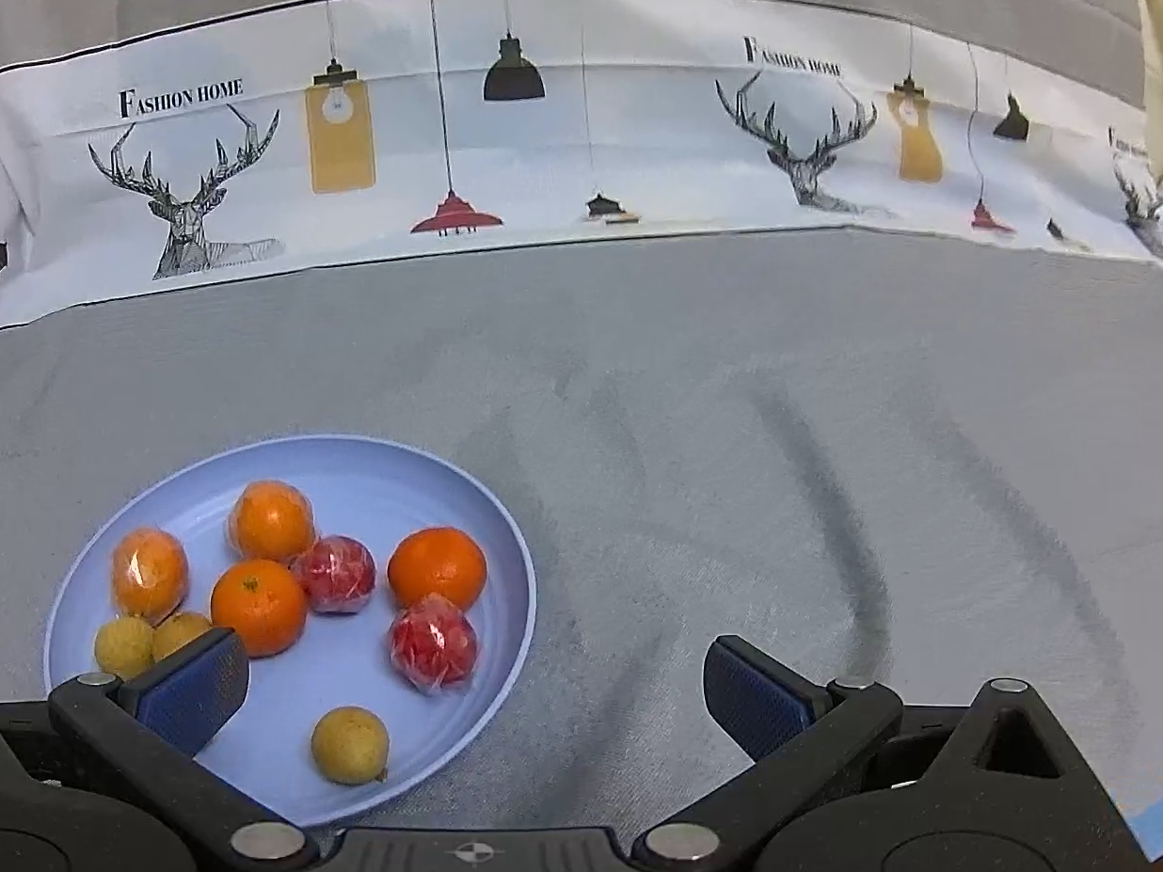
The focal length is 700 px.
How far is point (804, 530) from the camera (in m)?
0.30
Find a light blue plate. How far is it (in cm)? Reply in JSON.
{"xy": [376, 492], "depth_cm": 33.0}
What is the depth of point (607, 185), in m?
0.63
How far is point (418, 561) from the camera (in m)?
0.27
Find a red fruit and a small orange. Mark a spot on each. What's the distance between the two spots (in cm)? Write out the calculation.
Red fruit: pixel (334, 573), depth ≈ 27.1 cm
Small orange: pixel (256, 598), depth ≈ 25.6 cm
Difference in the image plane ≈ 2.9 cm
Depth difference = 27.1 − 25.6 = 1.5 cm
Distance = √(difference in the image plane² + depth difference²) = √(2.9² + 1.5²) = 3.3 cm
